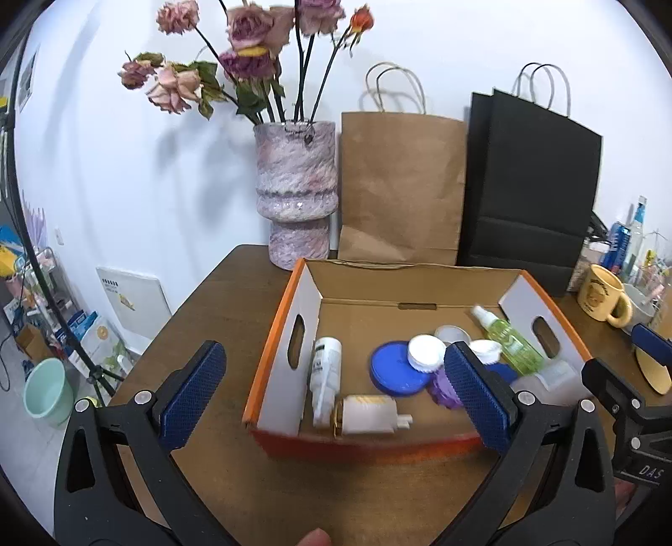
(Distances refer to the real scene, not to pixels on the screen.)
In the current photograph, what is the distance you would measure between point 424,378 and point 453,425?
58mm

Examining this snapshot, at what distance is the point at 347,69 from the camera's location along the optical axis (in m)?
0.344

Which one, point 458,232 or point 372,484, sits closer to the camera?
point 372,484

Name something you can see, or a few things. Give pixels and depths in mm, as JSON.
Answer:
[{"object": "tabletop", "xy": [219, 303], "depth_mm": 349}]

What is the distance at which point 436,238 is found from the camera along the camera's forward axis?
39.4cm

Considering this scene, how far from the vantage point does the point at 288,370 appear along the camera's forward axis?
208 millimetres

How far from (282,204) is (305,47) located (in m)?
0.223

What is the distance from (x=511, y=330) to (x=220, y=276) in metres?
0.441

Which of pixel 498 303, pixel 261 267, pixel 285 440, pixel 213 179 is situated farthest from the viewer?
pixel 213 179

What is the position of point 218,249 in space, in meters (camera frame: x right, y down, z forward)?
(-0.270, -0.039, 0.561)

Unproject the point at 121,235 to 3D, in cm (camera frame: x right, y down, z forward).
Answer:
(-65.6, -9.4, 59.6)

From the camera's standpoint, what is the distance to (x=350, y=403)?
182mm

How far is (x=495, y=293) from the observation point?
32.9 cm

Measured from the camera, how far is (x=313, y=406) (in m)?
0.199

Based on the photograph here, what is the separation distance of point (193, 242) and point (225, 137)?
0.882 ft

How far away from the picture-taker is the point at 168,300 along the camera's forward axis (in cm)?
69.3

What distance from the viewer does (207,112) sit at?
10.69 inches

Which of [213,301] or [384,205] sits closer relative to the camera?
[213,301]
